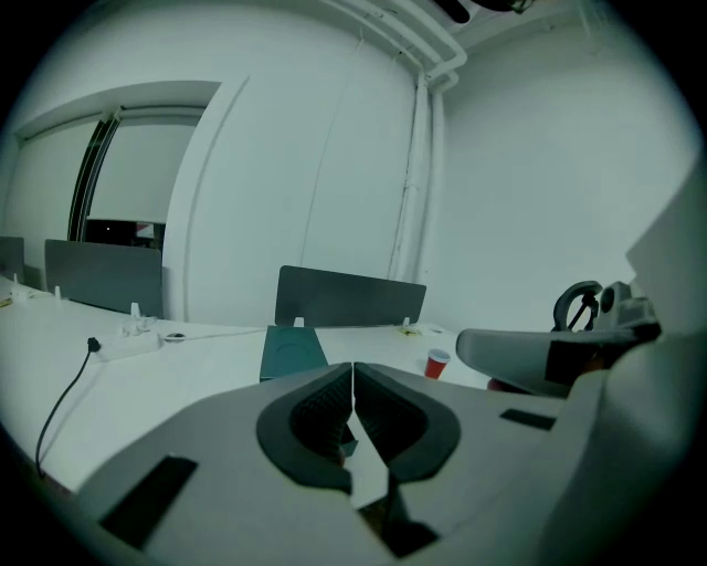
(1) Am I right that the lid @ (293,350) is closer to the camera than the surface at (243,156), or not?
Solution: yes
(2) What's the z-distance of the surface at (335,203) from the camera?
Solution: 73.2 cm
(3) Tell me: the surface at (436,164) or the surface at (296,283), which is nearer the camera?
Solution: the surface at (296,283)
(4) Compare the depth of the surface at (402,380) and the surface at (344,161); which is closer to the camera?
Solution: the surface at (402,380)
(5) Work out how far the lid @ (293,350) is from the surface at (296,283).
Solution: 27.7 cm
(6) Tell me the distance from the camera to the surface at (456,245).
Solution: 96.9 cm
